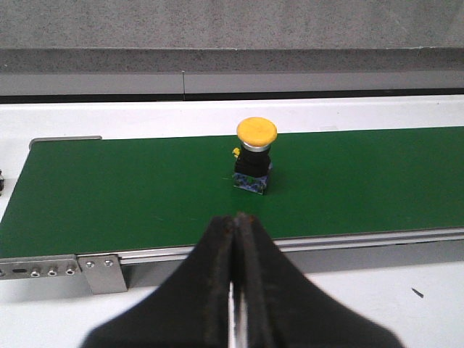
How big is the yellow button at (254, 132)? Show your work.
Physical size ≈ 3.6 cm
Opposite edges: (237, 132), (276, 132)
Size in the image = 276 - 237 = 39 px
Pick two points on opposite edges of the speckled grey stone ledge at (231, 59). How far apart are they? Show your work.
Physical size ≈ 3.7 cm
Opposite edges: (231, 49), (232, 72)
Size in the image = √((232 - 231)² + (72 - 49)²) = 23 px
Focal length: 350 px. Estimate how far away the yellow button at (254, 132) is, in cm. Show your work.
Distance from the camera = focal length · physical size / size in the image = 350 · 3.6 / 39 = 32.3 cm
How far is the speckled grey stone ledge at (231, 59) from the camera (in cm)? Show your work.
Distance from the camera = focal length · physical size / size in the image = 350 · 3.7 / 23 = 56.3 cm
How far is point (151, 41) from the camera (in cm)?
53.1
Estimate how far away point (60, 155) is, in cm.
39.4
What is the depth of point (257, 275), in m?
0.080
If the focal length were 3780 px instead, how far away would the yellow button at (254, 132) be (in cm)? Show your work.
Distance from the camera = focal length · physical size / size in the image = 3780 · 3.6 / 39 = 348.9 cm
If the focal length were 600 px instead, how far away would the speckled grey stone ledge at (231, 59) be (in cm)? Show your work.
Distance from the camera = focal length · physical size / size in the image = 600 · 3.7 / 23 = 96.5 cm
